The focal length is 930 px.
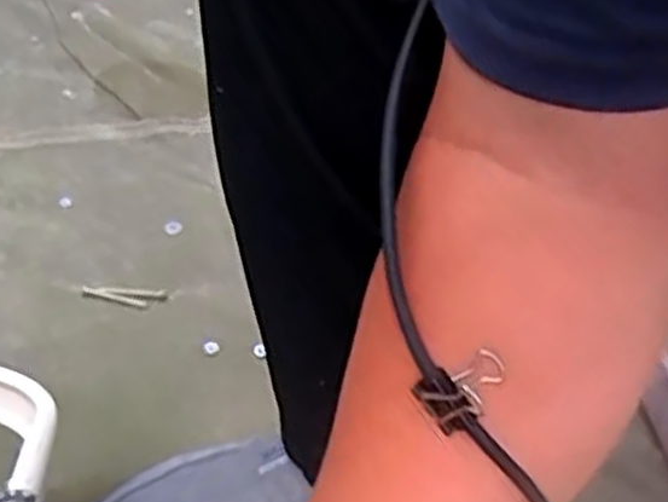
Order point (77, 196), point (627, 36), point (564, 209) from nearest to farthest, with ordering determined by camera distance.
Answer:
point (627, 36) → point (564, 209) → point (77, 196)

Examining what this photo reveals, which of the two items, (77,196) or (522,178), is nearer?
(522,178)

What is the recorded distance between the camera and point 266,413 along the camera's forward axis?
2.153 ft

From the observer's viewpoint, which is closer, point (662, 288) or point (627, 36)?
point (627, 36)

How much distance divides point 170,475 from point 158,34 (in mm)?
597

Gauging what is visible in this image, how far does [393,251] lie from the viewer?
0.309 m

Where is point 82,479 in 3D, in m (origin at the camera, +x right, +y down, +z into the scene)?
(-0.158, 0.143, 0.587)

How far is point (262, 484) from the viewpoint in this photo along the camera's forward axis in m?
0.536

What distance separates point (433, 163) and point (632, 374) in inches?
3.63

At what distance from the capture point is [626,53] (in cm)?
25.6

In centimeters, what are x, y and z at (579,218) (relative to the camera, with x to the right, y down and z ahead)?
(7.4, -1.0, 29.0)

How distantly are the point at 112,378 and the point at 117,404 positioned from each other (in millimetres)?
21

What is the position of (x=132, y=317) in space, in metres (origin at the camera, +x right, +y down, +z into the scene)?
(-0.152, 0.050, 0.695)

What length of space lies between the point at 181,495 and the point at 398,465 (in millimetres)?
267

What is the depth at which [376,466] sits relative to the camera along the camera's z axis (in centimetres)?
31.7

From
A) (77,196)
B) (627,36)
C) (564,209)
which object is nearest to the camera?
(627,36)

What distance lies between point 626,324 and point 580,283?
0.023 meters

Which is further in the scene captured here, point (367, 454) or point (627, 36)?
point (367, 454)

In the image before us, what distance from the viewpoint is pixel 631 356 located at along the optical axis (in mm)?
309

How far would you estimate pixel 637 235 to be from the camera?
29.5 cm

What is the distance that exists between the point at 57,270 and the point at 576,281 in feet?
1.671

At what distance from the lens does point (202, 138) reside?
0.889 meters

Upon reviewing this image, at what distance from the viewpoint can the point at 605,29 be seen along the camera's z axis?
250 millimetres
